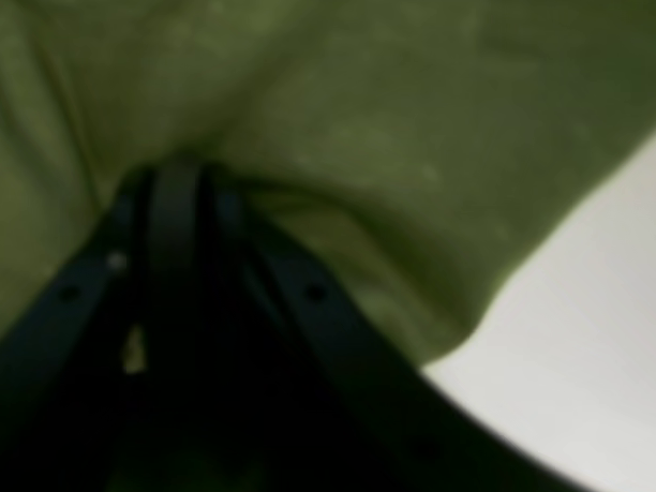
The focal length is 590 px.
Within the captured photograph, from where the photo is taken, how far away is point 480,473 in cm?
5.8

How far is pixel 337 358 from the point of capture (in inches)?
2.84

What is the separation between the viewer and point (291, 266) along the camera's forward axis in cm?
9.0

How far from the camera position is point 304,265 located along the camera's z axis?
0.091 meters

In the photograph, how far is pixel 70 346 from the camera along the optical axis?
67 millimetres

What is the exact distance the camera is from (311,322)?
7.8cm

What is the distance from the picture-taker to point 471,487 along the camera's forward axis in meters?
0.056

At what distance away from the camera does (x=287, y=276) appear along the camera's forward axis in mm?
88
